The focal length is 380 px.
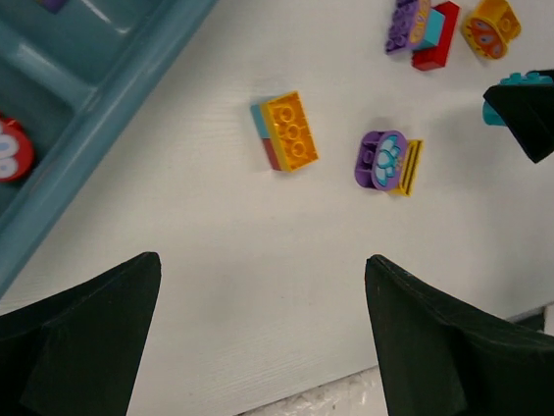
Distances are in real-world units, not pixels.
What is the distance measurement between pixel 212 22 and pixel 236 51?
0.031 meters

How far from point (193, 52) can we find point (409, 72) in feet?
0.785

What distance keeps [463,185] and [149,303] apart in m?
0.457

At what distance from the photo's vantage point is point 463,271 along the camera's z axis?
51.4cm

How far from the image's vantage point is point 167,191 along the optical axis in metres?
0.336

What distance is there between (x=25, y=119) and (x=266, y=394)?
34.5 centimetres

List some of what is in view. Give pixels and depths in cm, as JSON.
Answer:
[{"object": "orange brick", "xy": [286, 132], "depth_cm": 33.3}, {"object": "yellow plate", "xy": [412, 168], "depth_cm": 41.0}]

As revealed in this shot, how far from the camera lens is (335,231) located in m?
0.417

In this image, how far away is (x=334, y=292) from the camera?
1.409 ft

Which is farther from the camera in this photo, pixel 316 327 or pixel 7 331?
pixel 316 327

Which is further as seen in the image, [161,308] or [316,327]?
[316,327]

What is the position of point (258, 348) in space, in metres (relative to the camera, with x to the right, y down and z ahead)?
(-0.020, 0.148, 0.399)

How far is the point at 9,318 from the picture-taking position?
0.083 metres

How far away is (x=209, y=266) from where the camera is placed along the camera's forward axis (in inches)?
14.29

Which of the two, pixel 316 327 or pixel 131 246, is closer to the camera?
pixel 131 246

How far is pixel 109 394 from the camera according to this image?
10.4 centimetres

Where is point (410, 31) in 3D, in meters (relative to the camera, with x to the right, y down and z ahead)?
(0.132, -0.174, 0.382)

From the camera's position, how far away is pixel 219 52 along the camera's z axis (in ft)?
1.108
